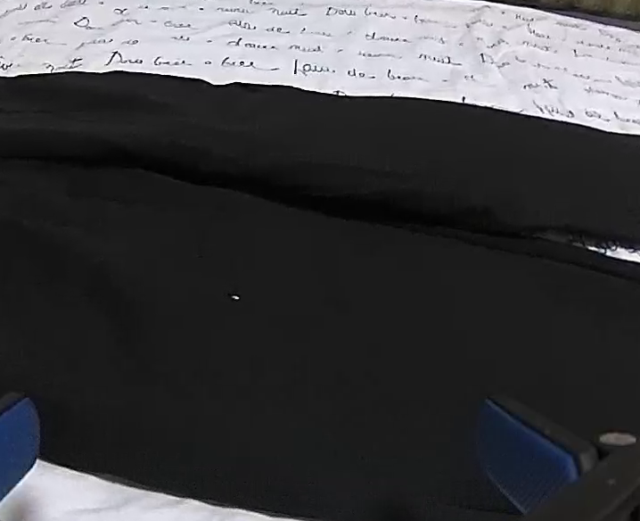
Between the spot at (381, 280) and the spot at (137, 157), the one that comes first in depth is the spot at (381, 280).
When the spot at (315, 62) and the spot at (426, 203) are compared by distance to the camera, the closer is the spot at (426, 203).
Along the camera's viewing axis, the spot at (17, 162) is 372 mm out.
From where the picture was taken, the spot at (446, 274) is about 295 mm away.
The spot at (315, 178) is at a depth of 352 mm.
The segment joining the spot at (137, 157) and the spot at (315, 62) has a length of 245 mm.
